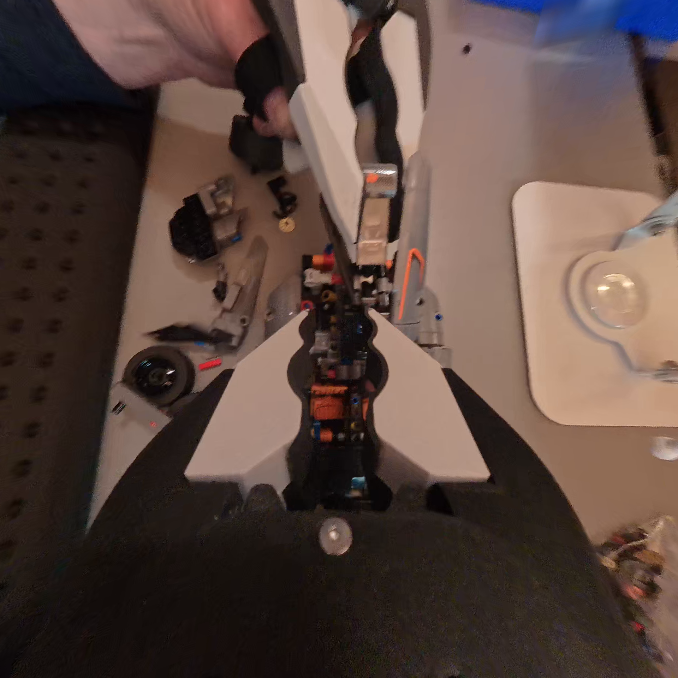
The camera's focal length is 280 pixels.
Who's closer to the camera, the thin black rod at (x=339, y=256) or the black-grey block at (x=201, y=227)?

Should be the thin black rod.

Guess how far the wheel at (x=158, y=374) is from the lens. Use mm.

Estimated at 201 mm.

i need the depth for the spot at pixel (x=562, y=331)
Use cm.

24.9 cm.

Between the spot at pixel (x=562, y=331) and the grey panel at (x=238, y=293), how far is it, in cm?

The distance is about 27.7 cm.

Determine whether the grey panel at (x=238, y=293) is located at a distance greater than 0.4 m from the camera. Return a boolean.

False

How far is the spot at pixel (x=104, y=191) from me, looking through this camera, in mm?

Roughly 212 mm.

